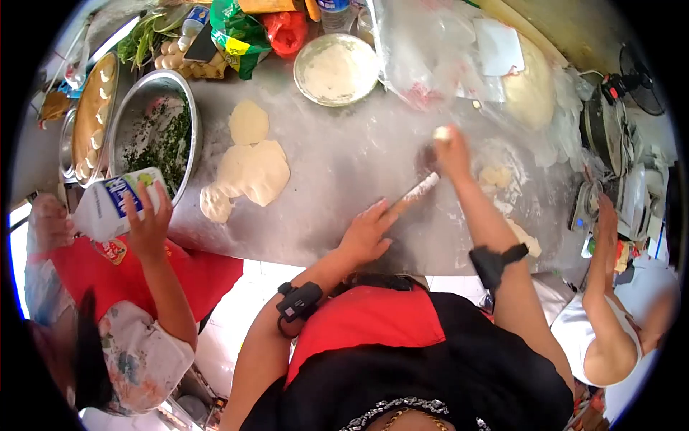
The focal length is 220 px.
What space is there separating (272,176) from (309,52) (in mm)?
294

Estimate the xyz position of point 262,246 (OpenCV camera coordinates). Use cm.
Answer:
(-21.6, 7.6, 52.9)

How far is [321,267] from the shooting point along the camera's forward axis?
376mm

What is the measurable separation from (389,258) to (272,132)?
41.9cm

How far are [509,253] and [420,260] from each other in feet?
0.925

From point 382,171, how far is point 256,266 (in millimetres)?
1304

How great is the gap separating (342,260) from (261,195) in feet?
0.840

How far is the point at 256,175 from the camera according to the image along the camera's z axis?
47.5 cm

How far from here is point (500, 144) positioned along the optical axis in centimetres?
47.9

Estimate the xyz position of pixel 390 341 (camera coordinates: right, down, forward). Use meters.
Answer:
(0.041, 0.120, 0.186)

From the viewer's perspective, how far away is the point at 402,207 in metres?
0.485

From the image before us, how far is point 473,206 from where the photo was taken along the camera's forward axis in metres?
0.360

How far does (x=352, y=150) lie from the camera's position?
1.568 feet

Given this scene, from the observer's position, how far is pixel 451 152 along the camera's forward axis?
40.3 centimetres

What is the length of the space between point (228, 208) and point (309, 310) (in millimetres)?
353

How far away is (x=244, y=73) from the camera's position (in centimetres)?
40.6

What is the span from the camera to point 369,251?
1.333 ft

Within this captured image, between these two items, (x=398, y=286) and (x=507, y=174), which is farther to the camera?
(x=507, y=174)

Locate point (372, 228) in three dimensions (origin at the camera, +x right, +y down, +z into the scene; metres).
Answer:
(0.050, 0.022, 0.436)
